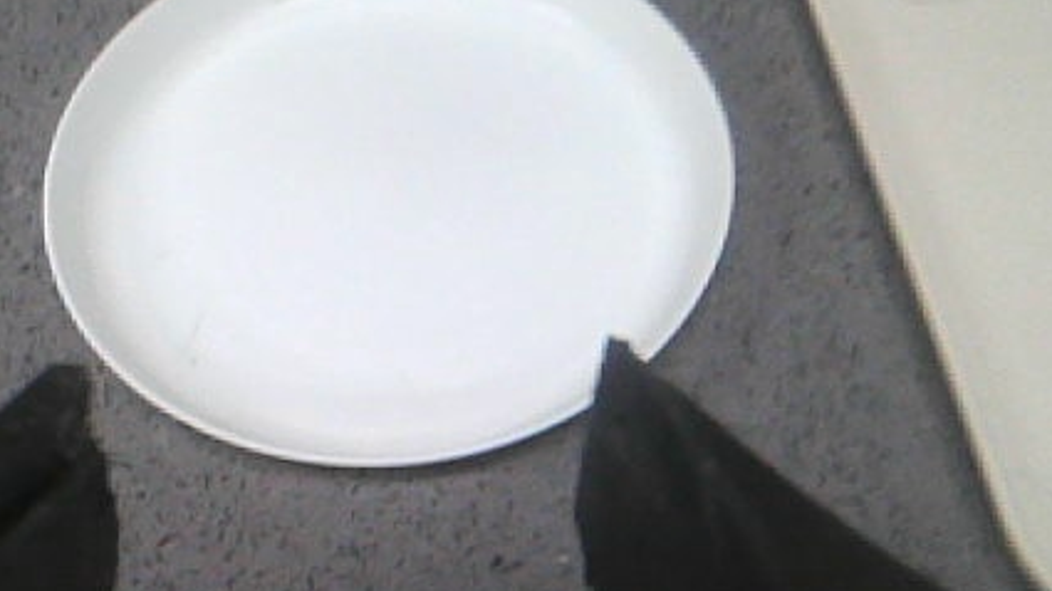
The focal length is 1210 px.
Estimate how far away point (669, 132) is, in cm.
33.4
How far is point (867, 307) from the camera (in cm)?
30.4
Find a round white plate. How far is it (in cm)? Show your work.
Location: (389, 166)
Edge pixels: (45, 192), (731, 192)
Apparent size = 731 - 45 = 686 px
True size ~ 18.1 cm
Distance = focal length * true size / apparent size = 1210 * 18.1 / 686 = 31.9 cm
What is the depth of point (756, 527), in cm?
8.5
